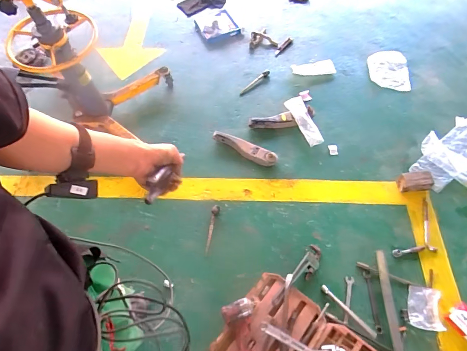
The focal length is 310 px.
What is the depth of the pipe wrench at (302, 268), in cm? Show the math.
Opposite edges: (315, 245), (274, 306)
Actual span across the line of sight ≈ 29.3 cm
Span in the image = √((315 - 274)² + (306 - 245)²) = 73 px
Depth = focal length · actual span / span in the image = 310 · 29.3 / 73 = 124.4 cm
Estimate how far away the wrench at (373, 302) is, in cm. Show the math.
Opposite edges: (366, 270), (380, 334)
Actual span across the line of sight ≈ 25.7 cm
Span in the image = √((380 - 366)² + (334 - 270)²) = 66 px
Depth = focal length · actual span / span in the image = 310 · 25.7 / 66 = 120.7 cm
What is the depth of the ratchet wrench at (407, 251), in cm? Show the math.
Opposite edges: (392, 254), (425, 246)
Actual span across the line of sight ≈ 14.6 cm
Span in the image = √((425 - 392)² + (254 - 246)²) = 34 px
Depth = focal length · actual span / span in the image = 310 · 14.6 / 34 = 133.1 cm
